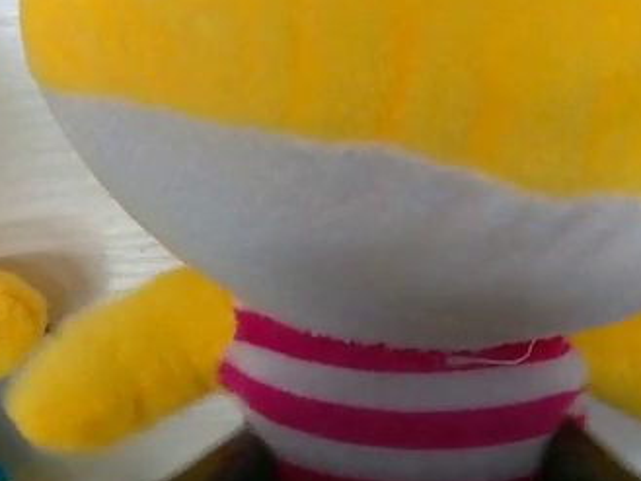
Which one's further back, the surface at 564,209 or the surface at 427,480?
The surface at 427,480 is further away.
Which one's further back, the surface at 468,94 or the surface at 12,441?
The surface at 12,441 is further away.
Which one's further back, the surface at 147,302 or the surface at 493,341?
The surface at 147,302 is further away.
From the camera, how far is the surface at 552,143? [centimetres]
Estimated at 8.8 cm.
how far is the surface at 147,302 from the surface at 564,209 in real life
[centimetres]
Approximately 8.0 cm.
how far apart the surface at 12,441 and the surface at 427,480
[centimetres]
Around 13.2 cm.
